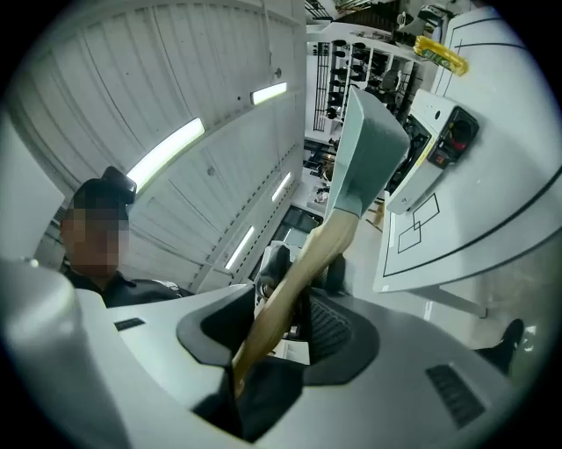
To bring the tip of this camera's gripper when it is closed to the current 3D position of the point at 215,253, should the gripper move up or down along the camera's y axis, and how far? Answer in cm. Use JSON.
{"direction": "down", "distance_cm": 68.6}

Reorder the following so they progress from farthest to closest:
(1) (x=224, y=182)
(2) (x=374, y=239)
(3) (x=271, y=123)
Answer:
(3) (x=271, y=123) > (1) (x=224, y=182) > (2) (x=374, y=239)

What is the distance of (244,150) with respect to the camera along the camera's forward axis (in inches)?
94.72

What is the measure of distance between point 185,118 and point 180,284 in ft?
9.215

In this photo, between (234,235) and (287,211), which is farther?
(287,211)

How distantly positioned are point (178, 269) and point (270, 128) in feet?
11.911

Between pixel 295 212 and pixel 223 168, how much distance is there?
3.160 metres

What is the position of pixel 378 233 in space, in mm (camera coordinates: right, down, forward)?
(1600, 213, 1833)

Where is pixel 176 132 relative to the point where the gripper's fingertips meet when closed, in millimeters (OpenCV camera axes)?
(-998, -901, 815)

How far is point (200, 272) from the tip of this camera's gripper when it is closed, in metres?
3.141

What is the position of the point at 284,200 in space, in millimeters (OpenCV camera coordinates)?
(135, -729, 4655)

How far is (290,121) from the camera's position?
11.168 ft

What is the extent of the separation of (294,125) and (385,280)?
4.789 m

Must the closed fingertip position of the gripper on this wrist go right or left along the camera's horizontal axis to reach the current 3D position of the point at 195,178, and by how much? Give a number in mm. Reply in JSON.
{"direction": "left", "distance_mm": 1273}

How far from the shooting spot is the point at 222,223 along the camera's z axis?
2.693m

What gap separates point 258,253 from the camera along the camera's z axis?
4197 mm

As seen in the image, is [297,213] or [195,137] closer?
[195,137]

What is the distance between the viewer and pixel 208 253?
258.5 cm

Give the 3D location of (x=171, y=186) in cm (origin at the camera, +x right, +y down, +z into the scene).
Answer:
(-144.9, -45.9, 142.8)

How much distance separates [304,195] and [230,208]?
119.88 inches

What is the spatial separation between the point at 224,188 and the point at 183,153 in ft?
3.656

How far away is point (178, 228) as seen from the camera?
1.751 m

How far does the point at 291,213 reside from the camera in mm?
4790

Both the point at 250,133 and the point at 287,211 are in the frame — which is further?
the point at 287,211

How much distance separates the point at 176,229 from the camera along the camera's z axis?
172.5 centimetres

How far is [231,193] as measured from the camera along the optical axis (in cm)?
260.5

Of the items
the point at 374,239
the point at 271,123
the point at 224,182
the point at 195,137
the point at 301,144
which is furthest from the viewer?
the point at 301,144
